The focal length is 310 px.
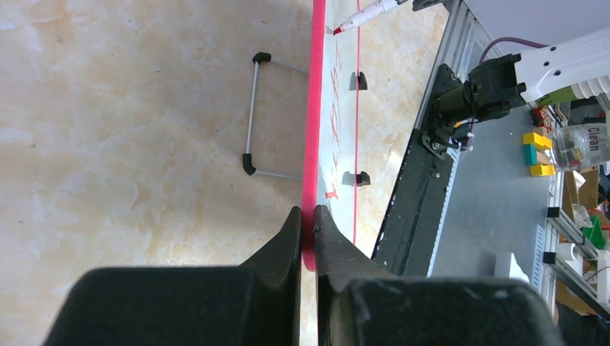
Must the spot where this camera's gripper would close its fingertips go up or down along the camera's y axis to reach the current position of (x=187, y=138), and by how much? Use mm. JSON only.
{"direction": "up", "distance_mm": 57}

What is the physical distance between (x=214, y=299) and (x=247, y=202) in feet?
1.095

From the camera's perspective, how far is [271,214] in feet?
1.231

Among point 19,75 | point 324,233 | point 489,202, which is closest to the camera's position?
point 324,233

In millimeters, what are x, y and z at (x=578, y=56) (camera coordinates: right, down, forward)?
(355, -154, 406)

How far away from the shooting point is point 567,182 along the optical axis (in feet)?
2.967

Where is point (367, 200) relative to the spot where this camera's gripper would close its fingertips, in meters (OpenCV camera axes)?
(0.085, 0.021, 0.316)

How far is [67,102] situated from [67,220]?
10.6cm

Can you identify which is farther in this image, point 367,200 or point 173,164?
point 367,200

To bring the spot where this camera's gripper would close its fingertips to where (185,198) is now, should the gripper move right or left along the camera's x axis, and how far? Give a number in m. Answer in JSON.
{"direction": "left", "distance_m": 0.130}

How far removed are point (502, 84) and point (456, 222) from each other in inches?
9.89

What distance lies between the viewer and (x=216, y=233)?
1.103ft

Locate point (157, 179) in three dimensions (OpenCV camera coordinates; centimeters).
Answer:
(-15.4, 0.6, 31.1)

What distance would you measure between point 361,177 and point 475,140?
38.3cm

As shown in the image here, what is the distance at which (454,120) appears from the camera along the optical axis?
0.566 metres

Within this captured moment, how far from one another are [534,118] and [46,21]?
103.2cm

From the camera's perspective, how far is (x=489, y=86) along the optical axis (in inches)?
18.72

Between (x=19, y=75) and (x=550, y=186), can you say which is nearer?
(x=19, y=75)

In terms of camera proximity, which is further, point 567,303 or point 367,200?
point 567,303

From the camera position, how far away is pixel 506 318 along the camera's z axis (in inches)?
1.25

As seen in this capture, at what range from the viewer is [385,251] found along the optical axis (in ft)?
1.538

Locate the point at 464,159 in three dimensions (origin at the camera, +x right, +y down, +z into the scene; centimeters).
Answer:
(31.0, -2.7, 62.2)

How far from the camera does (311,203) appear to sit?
139 millimetres

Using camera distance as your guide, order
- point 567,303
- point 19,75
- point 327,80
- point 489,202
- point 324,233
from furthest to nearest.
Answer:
point 567,303, point 489,202, point 19,75, point 327,80, point 324,233

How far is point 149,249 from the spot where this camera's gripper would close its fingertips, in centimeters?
22.2

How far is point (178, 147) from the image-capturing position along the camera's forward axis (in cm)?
32.7

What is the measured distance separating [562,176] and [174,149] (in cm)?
105.2
